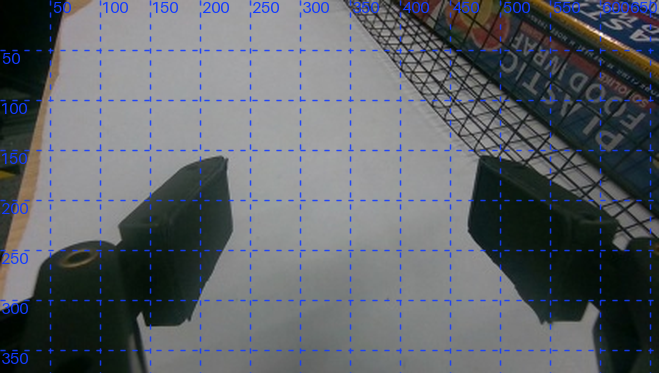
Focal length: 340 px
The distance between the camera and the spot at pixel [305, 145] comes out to 0.189 m.
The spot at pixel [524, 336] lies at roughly 0.128 m from the camera.
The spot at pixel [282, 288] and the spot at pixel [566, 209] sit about 0.101 m from each other.
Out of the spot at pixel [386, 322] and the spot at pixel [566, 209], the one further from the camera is the spot at pixel [386, 322].
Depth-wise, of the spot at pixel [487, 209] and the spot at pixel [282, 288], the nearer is the spot at pixel [487, 209].
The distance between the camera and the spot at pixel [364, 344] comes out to 0.123 m.
